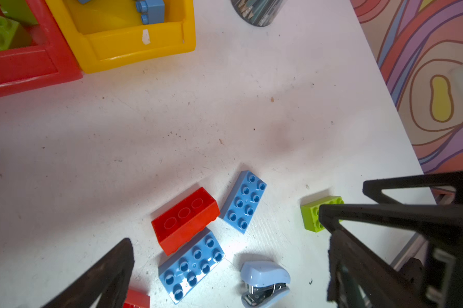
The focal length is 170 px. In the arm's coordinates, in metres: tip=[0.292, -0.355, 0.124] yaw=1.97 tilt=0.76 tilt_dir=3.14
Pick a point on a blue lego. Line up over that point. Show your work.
Blue lego: at (182, 272)
Going straight down, the gripper lands at: (186, 225)
Error right in the picture ~ 0.000 m
Error up in the picture ~ -0.042 m
Picture right, in the arm's axes = (cos(yaw), sin(yaw)) = (cos(1.97), sin(1.97)) = (-0.389, 0.921)
Picture up, in the arm's axes = (-sin(yaw), cos(yaw)) = (-0.921, -0.389)
Move = error right * picture right + error up * picture up = 0.000 * (-0.389, 0.921) + (-0.042) * (-0.921, -0.389) = (0.039, 0.016) m
Target = tip + move = (0.292, -0.355) + (0.039, 0.016) = (0.331, -0.339) m
Length of the move = sqrt(0.039**2 + 0.016**2) = 0.042 m
Lined up before moving (within 0.02 m)? 0.042 >= 0.02, so no
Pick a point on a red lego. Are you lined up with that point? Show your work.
Red lego: at (178, 225)
Going straight down, the gripper lands at: (186, 225)
Error right in the picture ~ -0.006 m
Error up in the picture ~ 0.000 m
Picture right, in the arm's axes = (cos(yaw), sin(yaw)) = (cos(1.97), sin(1.97)) = (-0.389, 0.921)
Picture up, in the arm's axes = (-sin(yaw), cos(yaw)) = (-0.921, -0.389)
Move = error right * picture right + error up * picture up = -0.006 * (-0.389, 0.921) + 0.000 * (-0.921, -0.389) = (0.002, -0.006) m
Target = tip + move = (0.292, -0.355) + (0.002, -0.006) = (0.294, -0.361) m
Length of the move = sqrt(0.002**2 + (-0.006)**2) = 0.006 m
Lined up (within 0.02 m)? 0.006 < 0.02, so yes
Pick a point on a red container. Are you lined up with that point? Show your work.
Red container: at (17, 70)
Going straight down, the gripper lands at: (186, 225)
Error right in the picture ~ -0.140 m
Error up in the picture ~ 0.118 m
Picture right, in the arm's axes = (cos(yaw), sin(yaw)) = (cos(1.97), sin(1.97)) = (-0.389, 0.921)
Picture up, in the arm's axes = (-sin(yaw), cos(yaw)) = (-0.921, -0.389)
Move = error right * picture right + error up * picture up = -0.140 * (-0.389, 0.921) + 0.118 * (-0.921, -0.389) = (-0.054, -0.175) m
Target = tip + move = (0.292, -0.355) + (-0.054, -0.175) = (0.238, -0.530) m
Length of the move = sqrt((-0.054)**2 + (-0.175)**2) = 0.183 m
Lined up (within 0.02 m)? 0.183 >= 0.02, so no
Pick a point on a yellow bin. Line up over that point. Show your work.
Yellow bin: at (109, 39)
Going straight down, the gripper lands at: (186, 225)
Error right in the picture ~ -0.079 m
Error up in the picture ~ 0.157 m
Picture right, in the arm's axes = (cos(yaw), sin(yaw)) = (cos(1.97), sin(1.97)) = (-0.389, 0.921)
Picture up, in the arm's axes = (-sin(yaw), cos(yaw)) = (-0.921, -0.389)
Move = error right * picture right + error up * picture up = -0.079 * (-0.389, 0.921) + 0.157 * (-0.921, -0.389) = (-0.114, -0.134) m
Target = tip + move = (0.292, -0.355) + (-0.114, -0.134) = (0.178, -0.489) m
Length of the move = sqrt((-0.114)**2 + (-0.134)**2) = 0.176 m
Lined up before moving (within 0.02 m)? 0.176 >= 0.02, so no
